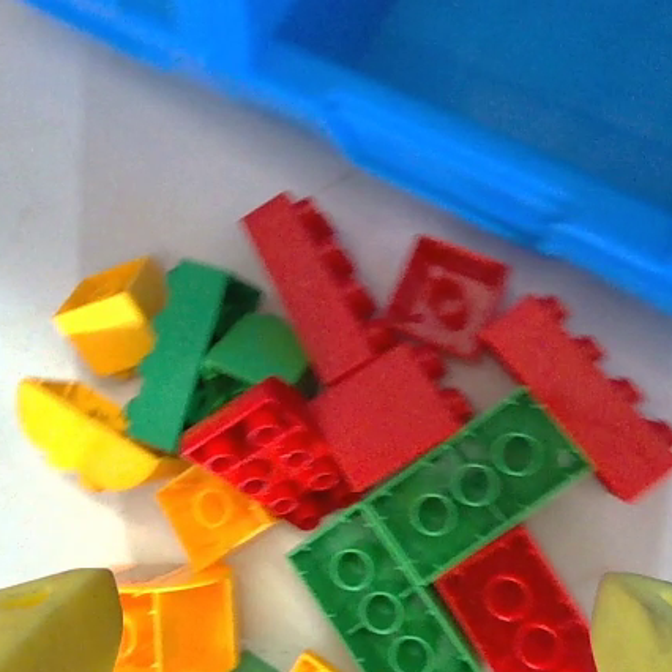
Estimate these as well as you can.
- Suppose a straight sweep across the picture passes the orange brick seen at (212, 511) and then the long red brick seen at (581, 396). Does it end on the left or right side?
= right
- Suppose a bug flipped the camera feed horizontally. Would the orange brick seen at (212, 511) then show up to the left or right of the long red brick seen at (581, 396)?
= right
